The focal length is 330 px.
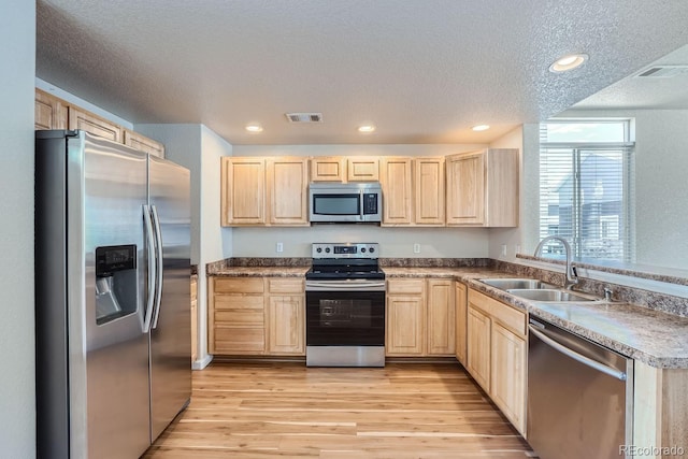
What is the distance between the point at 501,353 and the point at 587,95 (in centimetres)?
203

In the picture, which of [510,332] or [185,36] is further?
[510,332]

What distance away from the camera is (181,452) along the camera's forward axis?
2.04 m

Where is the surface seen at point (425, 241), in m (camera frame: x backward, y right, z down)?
(-3.97, 0.97, 0.14)

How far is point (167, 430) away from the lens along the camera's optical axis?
2.25 metres

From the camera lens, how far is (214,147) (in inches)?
138

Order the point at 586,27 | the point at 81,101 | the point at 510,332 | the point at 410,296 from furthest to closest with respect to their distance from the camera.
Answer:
the point at 410,296 → the point at 81,101 → the point at 510,332 → the point at 586,27

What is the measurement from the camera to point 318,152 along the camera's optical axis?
13.0 ft

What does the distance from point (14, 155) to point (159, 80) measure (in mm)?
1146

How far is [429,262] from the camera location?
3949mm

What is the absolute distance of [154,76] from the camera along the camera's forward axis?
2.19 meters

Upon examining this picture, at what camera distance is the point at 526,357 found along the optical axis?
6.59 ft

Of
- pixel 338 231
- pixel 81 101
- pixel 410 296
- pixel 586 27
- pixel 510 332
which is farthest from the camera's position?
pixel 338 231

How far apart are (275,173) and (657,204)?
13.7 feet

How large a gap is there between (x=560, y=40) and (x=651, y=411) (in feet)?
5.74

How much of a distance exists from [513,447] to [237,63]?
115 inches

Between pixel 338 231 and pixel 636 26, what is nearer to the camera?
pixel 636 26

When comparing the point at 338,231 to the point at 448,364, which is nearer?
the point at 448,364

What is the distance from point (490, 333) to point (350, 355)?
4.50ft

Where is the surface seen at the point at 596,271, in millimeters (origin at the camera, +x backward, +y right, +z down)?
(-2240, 1702, 283)

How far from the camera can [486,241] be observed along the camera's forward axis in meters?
3.95

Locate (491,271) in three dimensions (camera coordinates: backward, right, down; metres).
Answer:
(-3.52, 1.57, 0.44)

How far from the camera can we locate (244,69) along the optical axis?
2.06 m
